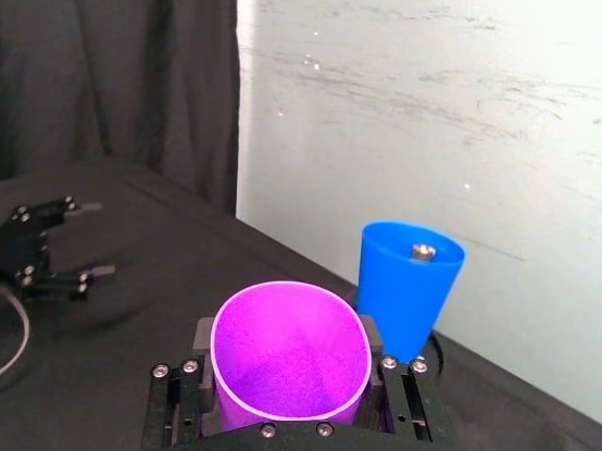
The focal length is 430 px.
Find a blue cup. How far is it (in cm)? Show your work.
Position in the image: (406, 280)
Endpoints: (358, 268), (443, 308)
Size in pixels = √((443 − 358)² + (308 − 268)²) = 94 px
True size ≈ 5.5 cm
Distance = focal length × true size ÷ size in pixels = 430 × 5.5 ÷ 94 = 25.2 cm
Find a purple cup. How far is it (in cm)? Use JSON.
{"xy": [287, 351], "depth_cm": 16.7}
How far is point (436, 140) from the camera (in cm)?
68.8
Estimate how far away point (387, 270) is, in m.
0.250
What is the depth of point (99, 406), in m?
0.357
